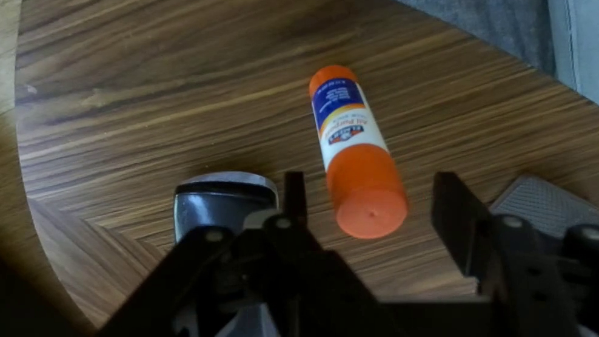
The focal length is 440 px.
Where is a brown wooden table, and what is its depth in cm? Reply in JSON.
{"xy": [159, 50], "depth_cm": 22.4}
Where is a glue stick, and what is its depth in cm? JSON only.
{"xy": [348, 130], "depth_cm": 17.6}
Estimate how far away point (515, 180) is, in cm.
28.6
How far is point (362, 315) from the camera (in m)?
0.08
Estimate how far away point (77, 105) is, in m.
0.24
